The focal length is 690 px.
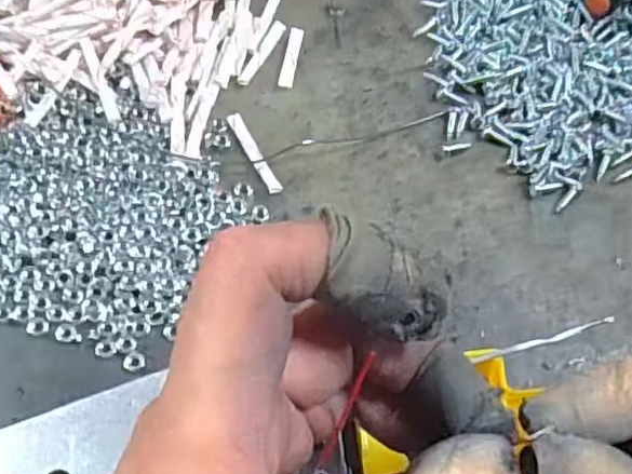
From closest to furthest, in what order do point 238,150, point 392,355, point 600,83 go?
point 392,355
point 238,150
point 600,83

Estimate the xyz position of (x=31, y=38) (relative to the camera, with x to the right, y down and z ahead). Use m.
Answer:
(-0.115, -0.081, 0.273)

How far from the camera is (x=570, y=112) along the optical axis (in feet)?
0.968

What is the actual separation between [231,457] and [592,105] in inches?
9.38

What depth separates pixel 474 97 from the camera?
0.971 feet

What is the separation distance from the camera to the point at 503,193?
28.2 centimetres

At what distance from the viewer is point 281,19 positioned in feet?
0.991

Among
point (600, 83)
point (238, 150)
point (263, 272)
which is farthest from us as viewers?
point (600, 83)

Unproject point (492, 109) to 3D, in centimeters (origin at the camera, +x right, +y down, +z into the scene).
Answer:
(7.3, -5.3, 29.5)

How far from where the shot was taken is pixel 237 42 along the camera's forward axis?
0.963 feet

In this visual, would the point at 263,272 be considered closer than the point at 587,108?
Yes

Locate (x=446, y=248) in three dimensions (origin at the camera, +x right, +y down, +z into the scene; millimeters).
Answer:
(50, 5, 271)

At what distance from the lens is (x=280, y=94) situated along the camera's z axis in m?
0.290

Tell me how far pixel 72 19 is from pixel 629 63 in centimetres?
23.6

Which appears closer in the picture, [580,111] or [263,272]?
[263,272]

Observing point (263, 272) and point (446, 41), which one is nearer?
point (263, 272)

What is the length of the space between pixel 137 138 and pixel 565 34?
0.623ft

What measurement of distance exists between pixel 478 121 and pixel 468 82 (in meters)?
0.019

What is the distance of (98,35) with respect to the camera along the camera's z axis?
0.905ft

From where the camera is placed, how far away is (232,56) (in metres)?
0.291

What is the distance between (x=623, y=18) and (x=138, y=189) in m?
0.225

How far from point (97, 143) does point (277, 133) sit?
72mm

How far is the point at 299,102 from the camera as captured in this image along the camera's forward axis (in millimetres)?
290
